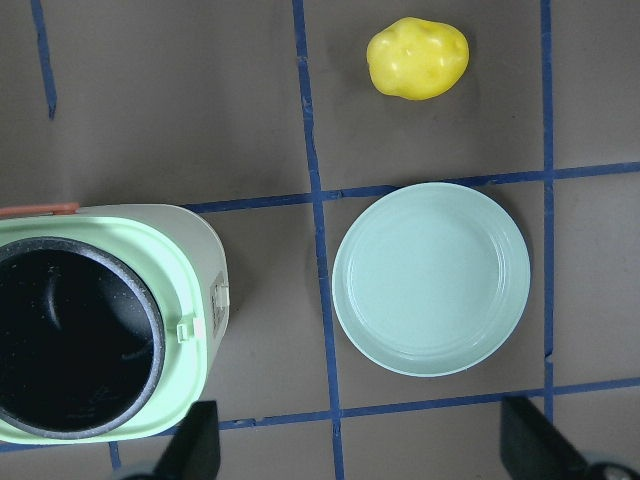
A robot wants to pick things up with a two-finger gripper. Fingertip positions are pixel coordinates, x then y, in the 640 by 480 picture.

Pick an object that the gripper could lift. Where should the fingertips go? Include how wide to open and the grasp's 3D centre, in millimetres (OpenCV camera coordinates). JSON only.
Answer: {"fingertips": [[407, 111], [421, 12]], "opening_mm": 89, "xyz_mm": [83, -163, 432]}

